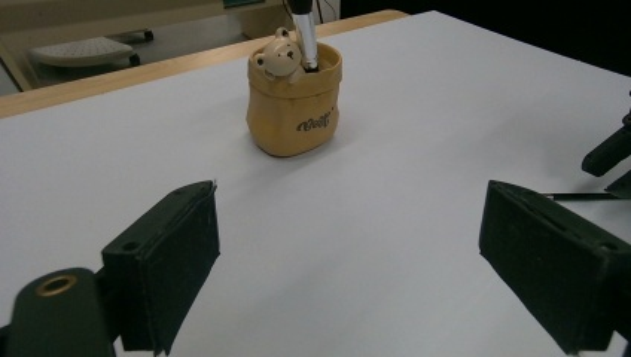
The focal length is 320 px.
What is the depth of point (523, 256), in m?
0.078
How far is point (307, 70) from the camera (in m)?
0.251
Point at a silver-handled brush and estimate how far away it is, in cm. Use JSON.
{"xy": [302, 29], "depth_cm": 22.0}
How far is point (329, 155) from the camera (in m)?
0.298
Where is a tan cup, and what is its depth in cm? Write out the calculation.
Location: (295, 104)
Endpoints: (248, 91), (337, 94)
Size in pixels = √((337 − 248)² + (94 − 91)²) = 89 px
Physical size ≈ 7.5 cm
Distance from the camera = focal length × physical size / size in pixels = 320 × 7.5 / 89 = 27.0 cm
